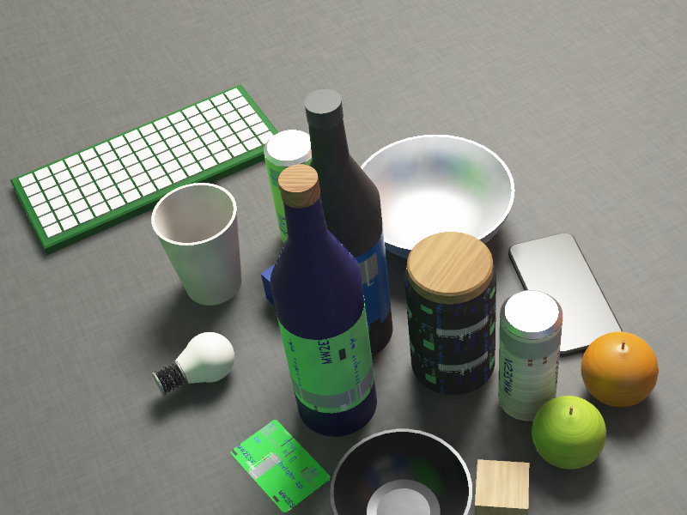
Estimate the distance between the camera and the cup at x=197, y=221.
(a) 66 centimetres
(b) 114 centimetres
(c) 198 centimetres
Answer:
(b)
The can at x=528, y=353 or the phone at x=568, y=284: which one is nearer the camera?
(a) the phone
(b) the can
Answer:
(b)
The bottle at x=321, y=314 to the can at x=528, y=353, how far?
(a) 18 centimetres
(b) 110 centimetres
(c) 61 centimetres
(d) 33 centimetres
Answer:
(a)
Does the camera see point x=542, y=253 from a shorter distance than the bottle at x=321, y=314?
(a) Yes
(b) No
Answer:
(b)
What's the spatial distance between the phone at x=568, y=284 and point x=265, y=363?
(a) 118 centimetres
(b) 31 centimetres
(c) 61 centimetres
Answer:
(b)
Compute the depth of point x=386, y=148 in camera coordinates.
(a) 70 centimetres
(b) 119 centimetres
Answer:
(b)
